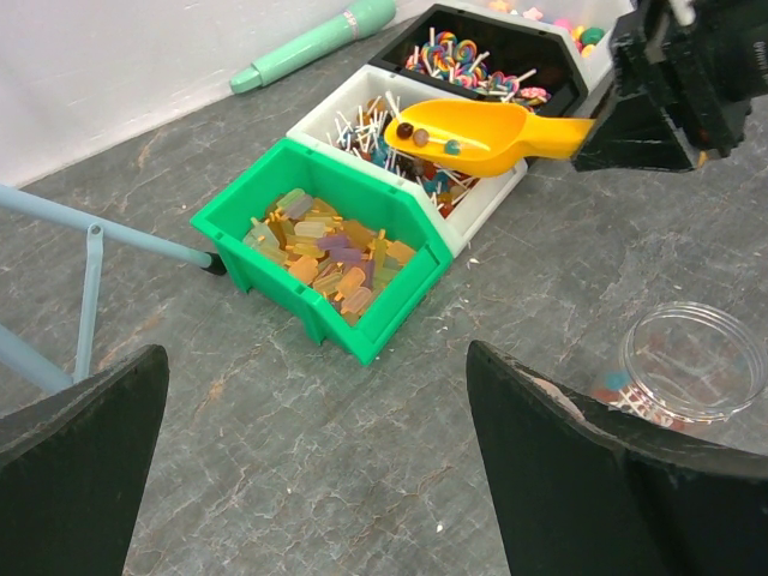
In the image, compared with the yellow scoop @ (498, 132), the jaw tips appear lower.
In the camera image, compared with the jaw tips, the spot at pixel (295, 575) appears lower.
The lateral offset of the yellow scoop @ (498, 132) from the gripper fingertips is 13.8 cm to the right.
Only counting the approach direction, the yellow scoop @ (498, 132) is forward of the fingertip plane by 26.0 cm.
